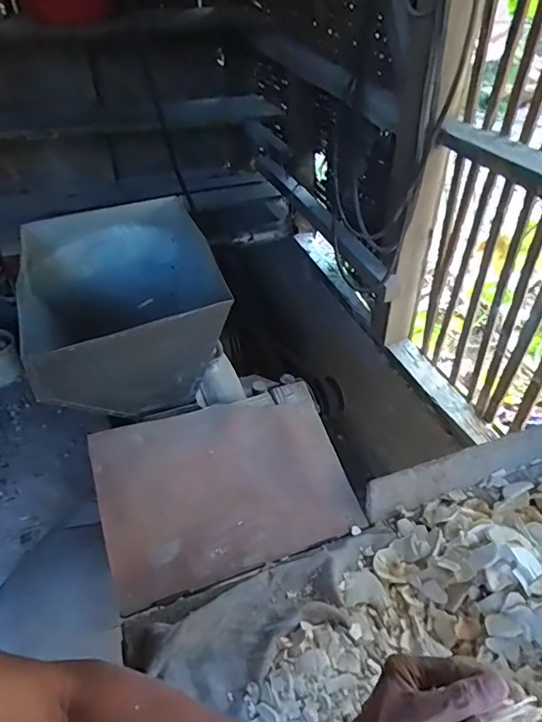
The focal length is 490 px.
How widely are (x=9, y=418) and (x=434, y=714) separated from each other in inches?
70.77

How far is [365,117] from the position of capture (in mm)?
1107

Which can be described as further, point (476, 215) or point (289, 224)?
point (289, 224)

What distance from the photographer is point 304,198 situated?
1629 millimetres

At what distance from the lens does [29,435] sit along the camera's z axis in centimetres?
171.8

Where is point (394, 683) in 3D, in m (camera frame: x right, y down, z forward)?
(0.093, 0.244, 0.369)

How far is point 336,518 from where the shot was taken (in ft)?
2.045

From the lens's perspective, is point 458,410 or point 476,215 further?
point 458,410

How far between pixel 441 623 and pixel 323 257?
1.386m

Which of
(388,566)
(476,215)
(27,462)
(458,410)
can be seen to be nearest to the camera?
(388,566)

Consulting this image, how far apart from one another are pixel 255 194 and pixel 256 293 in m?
0.584

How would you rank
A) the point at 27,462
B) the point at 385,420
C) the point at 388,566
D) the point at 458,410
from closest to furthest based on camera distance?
the point at 388,566, the point at 458,410, the point at 385,420, the point at 27,462

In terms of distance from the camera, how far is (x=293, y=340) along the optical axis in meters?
1.885

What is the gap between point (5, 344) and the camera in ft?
6.013

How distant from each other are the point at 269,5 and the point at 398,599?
5.169 feet

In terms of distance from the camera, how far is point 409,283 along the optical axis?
1.290 m

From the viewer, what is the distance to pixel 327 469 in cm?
65.7

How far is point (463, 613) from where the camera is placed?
1.731 feet

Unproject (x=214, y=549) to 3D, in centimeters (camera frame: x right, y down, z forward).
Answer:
(-6.8, 22.5, 58.5)

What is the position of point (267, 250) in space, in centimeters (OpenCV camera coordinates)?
(-1.2, -38.7, 171.4)

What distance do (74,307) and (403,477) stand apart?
1.684ft

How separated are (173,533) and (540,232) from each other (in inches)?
33.46

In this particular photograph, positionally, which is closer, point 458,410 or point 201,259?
point 201,259
